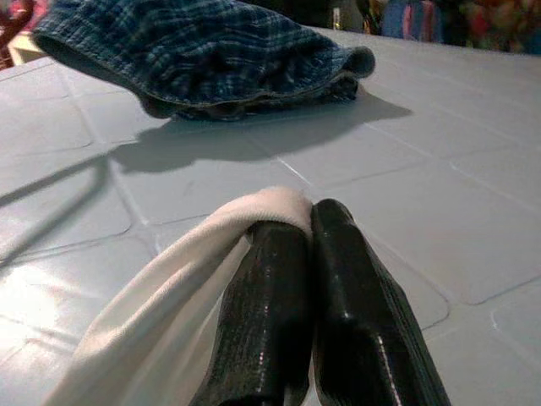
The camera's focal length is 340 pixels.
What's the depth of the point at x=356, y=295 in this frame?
approximately 60 mm
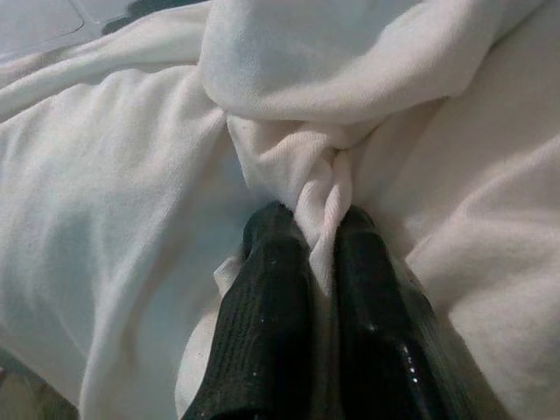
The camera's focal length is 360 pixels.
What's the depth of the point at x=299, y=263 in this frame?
approximately 68 mm
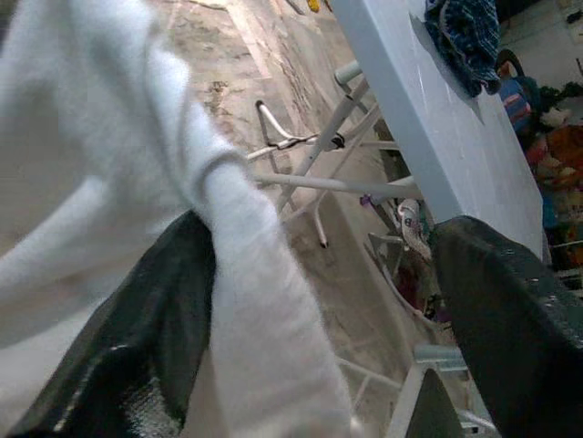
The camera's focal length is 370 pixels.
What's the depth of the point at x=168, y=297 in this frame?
approximately 65 mm
